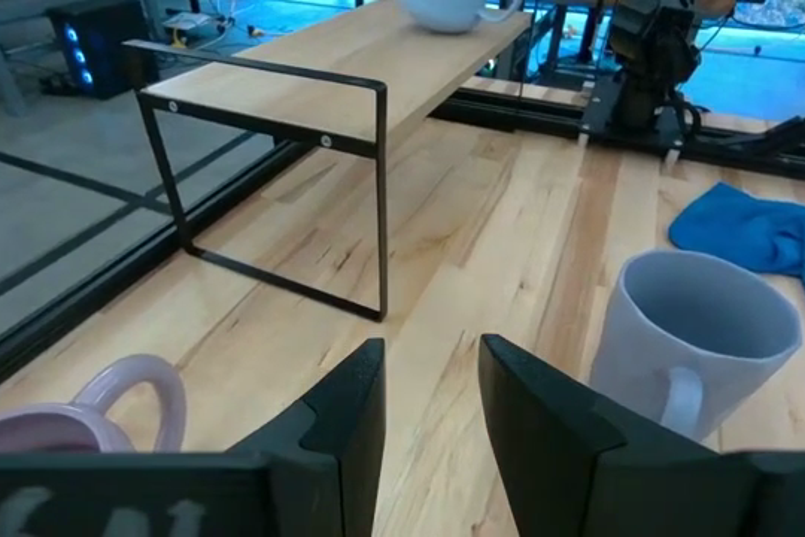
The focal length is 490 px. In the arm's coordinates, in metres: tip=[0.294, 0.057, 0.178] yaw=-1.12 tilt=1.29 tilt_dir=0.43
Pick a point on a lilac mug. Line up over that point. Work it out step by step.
Lilac mug: pixel (49, 425)
Going straight down, the gripper lands: below the image
Error right in the image ≈ -0.140 m
Error up in the image ≈ 0.041 m
Image right, in the arm's axes = (cos(yaw), sin(yaw)) = (cos(-1.12), sin(-1.12)) = (0.436, -0.900)
Image up, in the arm's axes = (-sin(yaw), cos(yaw)) = (0.900, 0.436)
Move = error right × image right + error up × image up = -0.140 × (0.436, -0.900) + 0.041 × (0.900, 0.436) = (-0.024, 0.144) m
New position = tip + move = (0.294, 0.057) + (-0.024, 0.144) = (0.270, 0.201) m
Length of the move = √((-0.024)² + 0.144²) = 0.146 m
Lined up before the move (within 0.02 m)? 0.146 ≥ 0.02, so no
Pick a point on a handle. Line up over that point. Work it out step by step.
Handle: pixel (139, 367)
Going straight down, the gripper lands: below the image
Error right in the image ≈ -0.123 m
Error up in the image ≈ 0.083 m
Image right, in the arm's axes = (cos(yaw), sin(yaw)) = (cos(-1.12), sin(-1.12)) = (0.436, -0.900)
Image up, in the arm's axes = (-sin(yaw), cos(yaw)) = (0.900, 0.436)
Move = error right × image right + error up × image up = -0.123 × (0.436, -0.900) + 0.083 × (0.900, 0.436) = (0.021, 0.147) m
New position = tip + move = (0.294, 0.057) + (0.021, 0.147) = (0.315, 0.204) m
Length of the move = √(0.021² + 0.147²) = 0.148 m
Lined up before the move (within 0.02 m)? 0.148 ≥ 0.02, so no
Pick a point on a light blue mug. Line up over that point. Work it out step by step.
Light blue mug: pixel (689, 355)
Going straight down, the gripper lands: below the image
Error right in the image ≈ 0.141 m
Error up in the image ≈ 0.086 m
Image right, in the arm's axes = (cos(yaw), sin(yaw)) = (cos(-1.12), sin(-1.12)) = (0.436, -0.900)
Image up, in the arm's axes = (-sin(yaw), cos(yaw)) = (0.900, 0.436)
Move = error right × image right + error up × image up = 0.141 × (0.436, -0.900) + 0.086 × (0.900, 0.436) = (0.139, -0.089) m
New position = tip + move = (0.294, 0.057) + (0.139, -0.089) = (0.433, -0.032) m
Length of the move = √(0.139² + (-0.089)²) = 0.165 m
Lined up before the move (within 0.02 m)? 0.165 ≥ 0.02, so no
